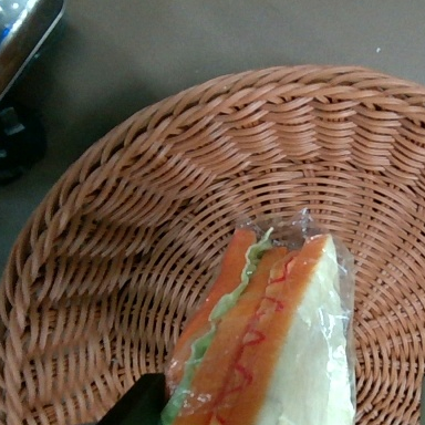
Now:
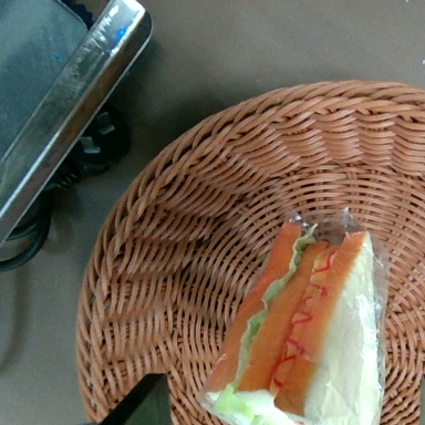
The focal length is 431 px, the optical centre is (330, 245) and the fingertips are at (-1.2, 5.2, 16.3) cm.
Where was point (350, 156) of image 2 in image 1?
[306, 152]
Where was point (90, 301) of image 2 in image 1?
[2, 337]
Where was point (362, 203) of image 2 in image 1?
[322, 202]
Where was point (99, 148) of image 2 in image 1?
[4, 152]
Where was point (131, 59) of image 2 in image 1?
[39, 37]
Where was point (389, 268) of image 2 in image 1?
[355, 272]
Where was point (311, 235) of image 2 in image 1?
[267, 241]
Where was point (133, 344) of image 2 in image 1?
[62, 383]
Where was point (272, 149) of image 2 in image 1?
[219, 146]
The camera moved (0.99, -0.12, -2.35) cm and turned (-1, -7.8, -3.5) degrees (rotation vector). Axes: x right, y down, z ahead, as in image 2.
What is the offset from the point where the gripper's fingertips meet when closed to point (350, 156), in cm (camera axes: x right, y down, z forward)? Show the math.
Same point in image 1: (306, 152)
Lens distortion: small
With the camera's turn undone = (306, 152) rotated by (1, 7.8, 3.5) degrees = (371, 144)
Parallax in x = 371 - 350 = 21 px
Pixels from centre = 371 - 330 = 41 px
Depth = (focal length * move right - pixels from centre * move ahead) / parallax = (431 * 0.99 - 41 * (-2.35)) / 21 = (426.69 - (-96.35)) / 21 = 523.04 / 21 = 24.9 cm
Right of the camera = (x - centre x) * depth / focal length = (350 - 330) * 24.9 / 431 = 1.2 cm
Down from the camera = (y - centre y) * depth / focal length = (156 - 245) * 24.9 / 431 = -5.1 cm
From the fingertips = (right, down, depth) - fingertips = (1.2, -5.1, 24.9) - (-1.2, 5.2, 16.3) = (2.4, -10.3, 8.6) cm
Between the fingers? no
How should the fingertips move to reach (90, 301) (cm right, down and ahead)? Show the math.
Same point in image 1: (2, 337)
Lens distortion: small
With the camera's turn undone = (2, 337) rotated by (1, 7.8, 3.5) degrees = (83, 305)
Parallax in x = 83 - 90 = -7 px, too small to triangulate
Estimated depth: about 23.3 cm
Right of the camera = (x - centre x) * depth / focal length = (90 - 330) * 23.3 / 431 = -13.0 cm
Down from the camera = (y - centre y) * depth / focal length = (301 - 245) * 23.3 / 431 = 3.0 cm
From the fingertips = (right, down, depth) - fingertips = (-13.0, 3.0, 23.3) - (-1.2, 5.2, 16.3) = (-11.8, -2.2, 7.0) cm
Between the fingers? no
